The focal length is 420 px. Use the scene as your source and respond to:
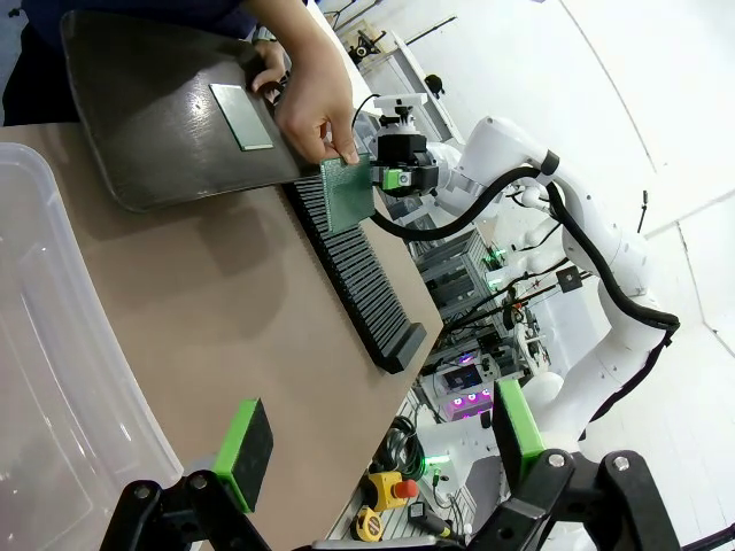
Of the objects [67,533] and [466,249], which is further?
[466,249]

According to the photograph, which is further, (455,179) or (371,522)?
(371,522)

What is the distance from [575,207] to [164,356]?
0.60m

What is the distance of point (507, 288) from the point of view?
2600 mm

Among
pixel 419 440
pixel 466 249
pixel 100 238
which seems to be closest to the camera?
pixel 100 238

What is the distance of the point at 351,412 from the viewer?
63.0 cm

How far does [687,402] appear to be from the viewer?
122.83 inches

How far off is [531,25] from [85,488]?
459.4 cm

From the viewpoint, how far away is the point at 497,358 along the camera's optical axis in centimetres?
275.6

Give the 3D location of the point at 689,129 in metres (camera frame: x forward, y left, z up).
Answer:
(3.100, -3.259, 1.545)

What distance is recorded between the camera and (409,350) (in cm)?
81.2

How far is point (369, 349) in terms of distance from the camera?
29.34 inches

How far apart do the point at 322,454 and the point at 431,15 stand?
4.50 m

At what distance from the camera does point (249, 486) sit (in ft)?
0.36

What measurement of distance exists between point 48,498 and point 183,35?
61.0 centimetres

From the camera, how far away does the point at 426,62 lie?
395.8 centimetres

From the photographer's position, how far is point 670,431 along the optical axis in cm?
301.2

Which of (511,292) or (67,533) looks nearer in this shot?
(67,533)

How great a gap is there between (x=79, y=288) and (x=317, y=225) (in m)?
0.51

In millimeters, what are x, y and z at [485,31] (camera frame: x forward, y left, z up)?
(3617, -1205, 2565)

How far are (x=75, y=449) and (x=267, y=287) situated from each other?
1.169 feet

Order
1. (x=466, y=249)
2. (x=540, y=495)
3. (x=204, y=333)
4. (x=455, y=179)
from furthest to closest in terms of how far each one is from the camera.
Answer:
1. (x=466, y=249)
2. (x=455, y=179)
3. (x=204, y=333)
4. (x=540, y=495)

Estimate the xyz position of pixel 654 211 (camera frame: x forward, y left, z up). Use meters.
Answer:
(3.571, -2.976, 0.727)
